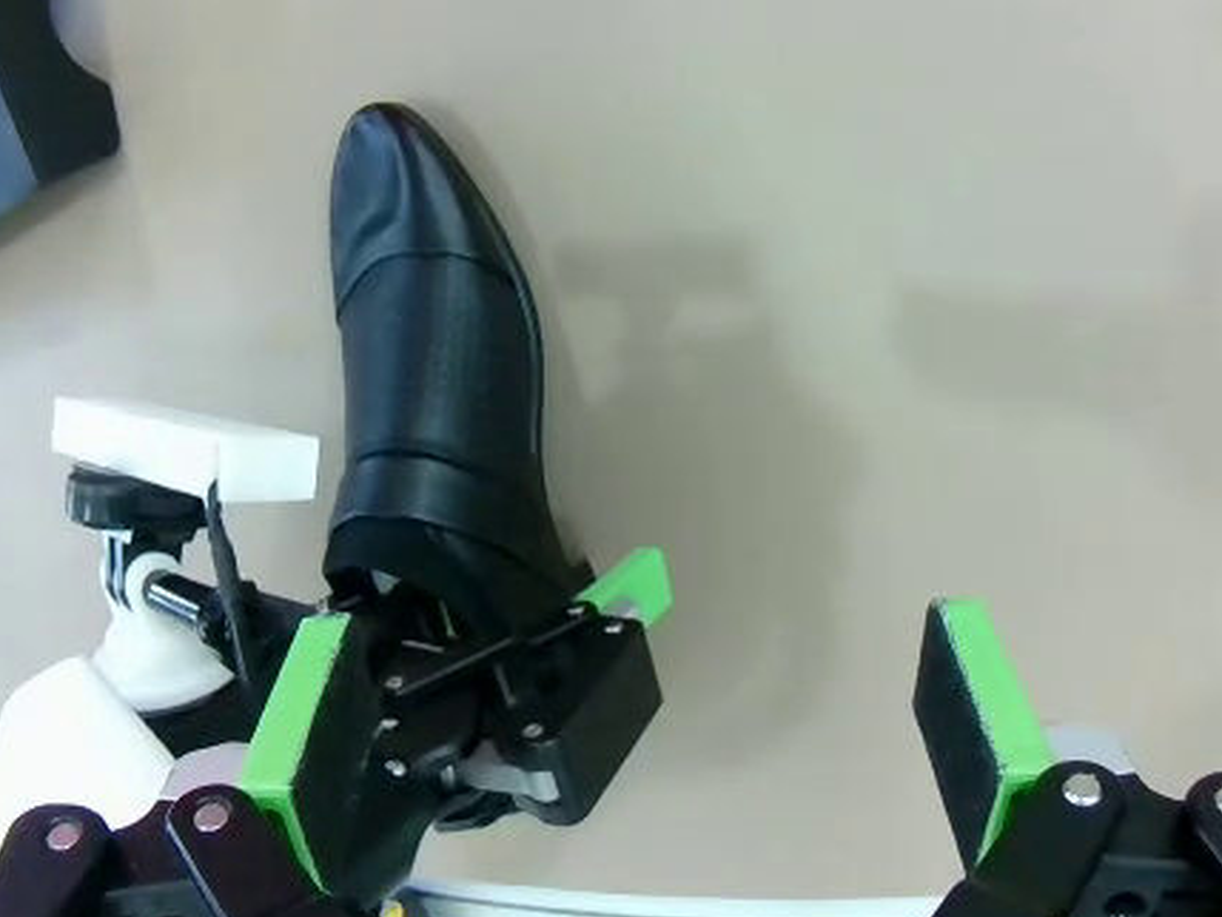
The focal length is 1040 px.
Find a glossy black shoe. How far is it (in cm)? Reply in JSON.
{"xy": [442, 488], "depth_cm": 34.3}
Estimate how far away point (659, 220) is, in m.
0.375
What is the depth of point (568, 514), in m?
0.411
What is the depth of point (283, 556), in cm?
48.6
